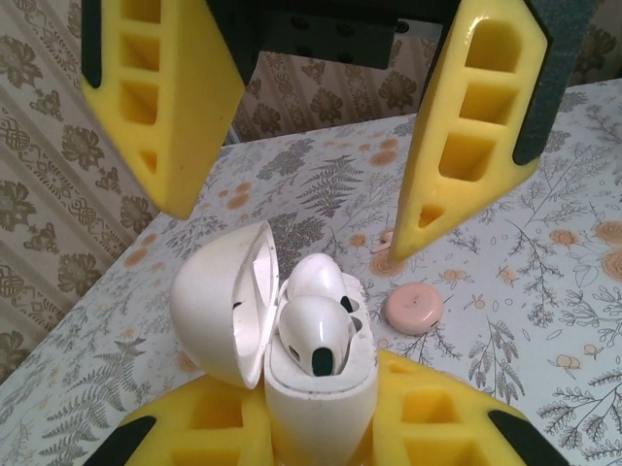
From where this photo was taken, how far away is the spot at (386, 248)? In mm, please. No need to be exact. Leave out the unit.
411
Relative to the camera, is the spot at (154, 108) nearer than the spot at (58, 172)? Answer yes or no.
yes
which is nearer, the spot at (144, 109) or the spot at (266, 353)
spot at (266, 353)
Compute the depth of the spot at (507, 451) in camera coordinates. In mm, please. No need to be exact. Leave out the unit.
53
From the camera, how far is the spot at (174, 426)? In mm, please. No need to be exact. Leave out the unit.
61
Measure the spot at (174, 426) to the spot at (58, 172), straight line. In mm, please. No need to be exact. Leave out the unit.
617
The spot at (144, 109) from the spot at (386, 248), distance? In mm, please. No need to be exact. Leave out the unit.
338
